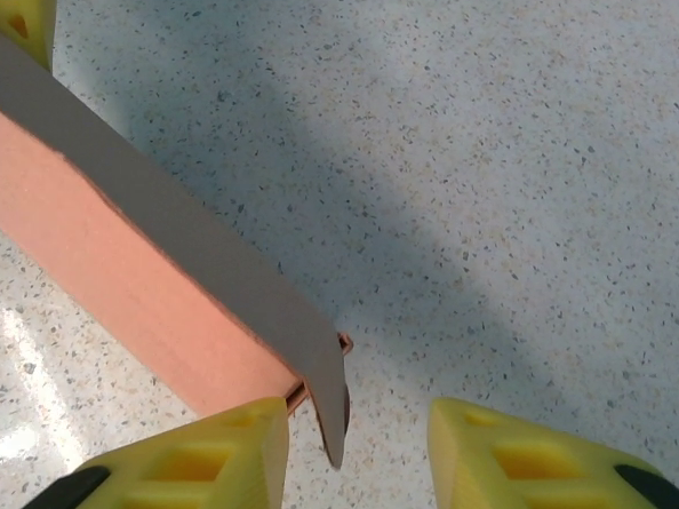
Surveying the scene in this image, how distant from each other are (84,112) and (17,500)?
179 mm

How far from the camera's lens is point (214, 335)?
111 millimetres

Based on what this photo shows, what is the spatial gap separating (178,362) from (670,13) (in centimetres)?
37.1

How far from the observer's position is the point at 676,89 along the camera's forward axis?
0.276m

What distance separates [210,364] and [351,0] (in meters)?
0.262

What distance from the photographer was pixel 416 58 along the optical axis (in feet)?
0.906

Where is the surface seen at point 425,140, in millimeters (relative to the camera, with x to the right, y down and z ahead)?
(50, -67, 260)

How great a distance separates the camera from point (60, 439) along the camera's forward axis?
208 mm

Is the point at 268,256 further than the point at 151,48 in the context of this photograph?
No

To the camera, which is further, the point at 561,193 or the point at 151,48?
the point at 151,48

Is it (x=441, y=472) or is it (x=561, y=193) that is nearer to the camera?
(x=441, y=472)

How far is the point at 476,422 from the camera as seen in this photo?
0.079 metres

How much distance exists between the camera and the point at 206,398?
0.121 m

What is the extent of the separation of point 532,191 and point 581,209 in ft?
0.097

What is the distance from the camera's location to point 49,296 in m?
0.227

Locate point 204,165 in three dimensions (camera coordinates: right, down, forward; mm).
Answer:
(-75, -50, 251)

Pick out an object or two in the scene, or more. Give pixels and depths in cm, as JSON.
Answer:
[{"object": "box", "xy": [121, 260], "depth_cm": 11.6}]

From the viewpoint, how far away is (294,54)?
0.900ft
